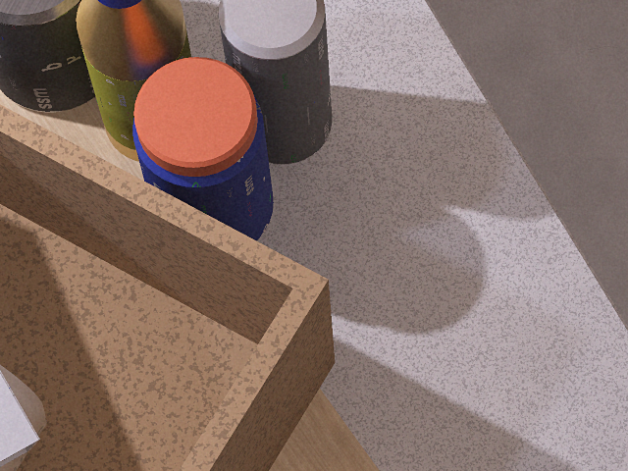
<question>For this image, determine the depth of the can at 283,70.
A) 338 mm B) 1110 mm C) 612 mm</question>
<answer>B)</answer>
<question>The jar at 206,142 is less than 700 mm from camera, true?
A) No B) Yes</question>
<answer>A)</answer>
<question>Distance between pixel 112,281 and pixel 614,375 please
A) 270 mm B) 453 mm</question>
<answer>A)</answer>
